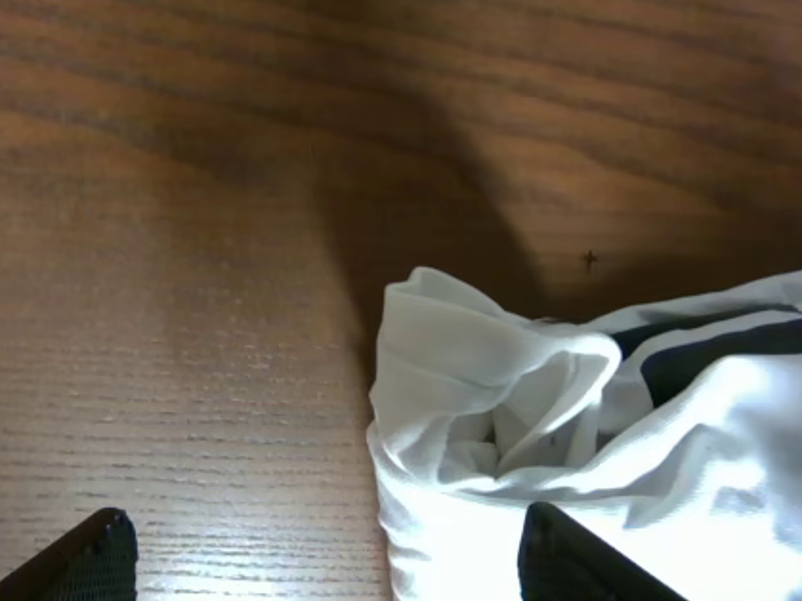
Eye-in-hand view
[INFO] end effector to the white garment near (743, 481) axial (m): 0.048
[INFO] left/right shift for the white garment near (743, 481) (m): 0.107 to the right
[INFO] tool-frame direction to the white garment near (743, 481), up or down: down
